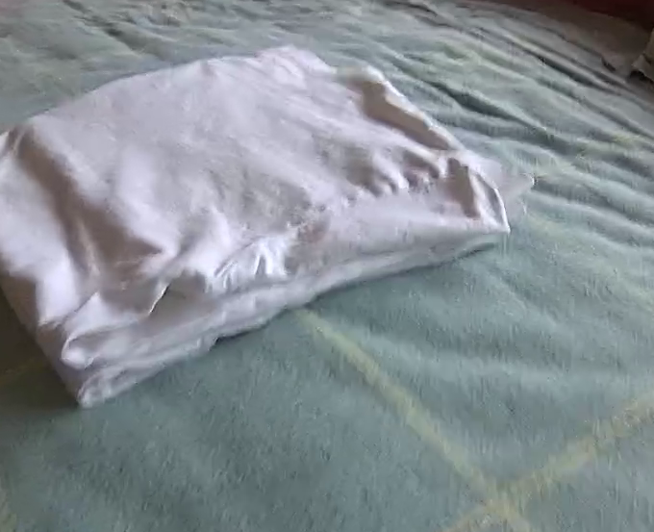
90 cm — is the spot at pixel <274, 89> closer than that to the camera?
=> yes
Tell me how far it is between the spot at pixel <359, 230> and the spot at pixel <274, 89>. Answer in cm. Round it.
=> 18 cm
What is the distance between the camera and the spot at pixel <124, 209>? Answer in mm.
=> 330 mm
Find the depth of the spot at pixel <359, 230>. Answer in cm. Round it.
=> 32 cm
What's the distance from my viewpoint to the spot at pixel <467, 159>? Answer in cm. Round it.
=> 37 cm
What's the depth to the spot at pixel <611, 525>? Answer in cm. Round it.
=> 22 cm
